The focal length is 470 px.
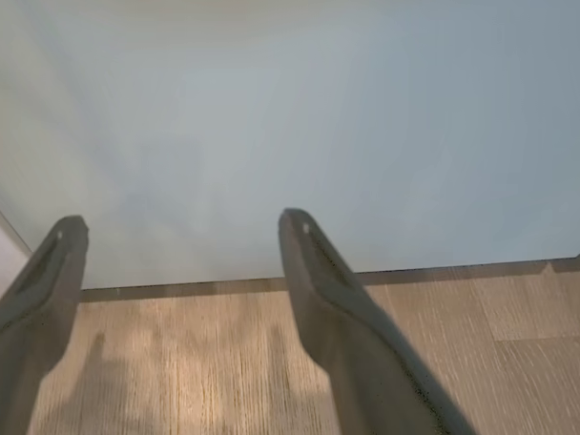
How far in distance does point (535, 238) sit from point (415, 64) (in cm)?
23.0

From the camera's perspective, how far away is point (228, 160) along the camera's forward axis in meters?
0.245

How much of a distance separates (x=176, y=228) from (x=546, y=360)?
0.359 metres

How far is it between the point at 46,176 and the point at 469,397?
0.393m

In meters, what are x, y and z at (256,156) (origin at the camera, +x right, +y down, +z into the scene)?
(-0.017, -0.031, 0.246)

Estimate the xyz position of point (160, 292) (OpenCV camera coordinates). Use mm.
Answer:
(-127, 76, 455)

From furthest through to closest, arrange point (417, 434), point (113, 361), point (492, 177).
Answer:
point (113, 361) → point (492, 177) → point (417, 434)

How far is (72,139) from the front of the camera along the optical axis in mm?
209

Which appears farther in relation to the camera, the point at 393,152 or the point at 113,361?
the point at 113,361

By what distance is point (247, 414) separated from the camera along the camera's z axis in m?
0.414

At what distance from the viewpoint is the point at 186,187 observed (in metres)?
0.259

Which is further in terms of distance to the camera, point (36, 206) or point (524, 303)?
point (524, 303)

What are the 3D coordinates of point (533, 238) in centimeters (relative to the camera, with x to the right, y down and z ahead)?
(17.6, 1.4, 38.7)

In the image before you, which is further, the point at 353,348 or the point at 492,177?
the point at 492,177

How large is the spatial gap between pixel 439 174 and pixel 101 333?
0.329 meters

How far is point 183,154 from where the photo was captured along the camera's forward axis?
23.3cm

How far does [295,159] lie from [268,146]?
20 mm

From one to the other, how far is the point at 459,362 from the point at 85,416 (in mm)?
333

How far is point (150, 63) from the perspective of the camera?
178mm

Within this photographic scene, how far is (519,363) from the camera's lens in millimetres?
465

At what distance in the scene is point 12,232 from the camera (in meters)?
0.288

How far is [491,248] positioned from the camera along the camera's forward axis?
1.280 ft

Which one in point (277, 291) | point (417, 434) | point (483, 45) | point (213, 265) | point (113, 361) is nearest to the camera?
point (417, 434)
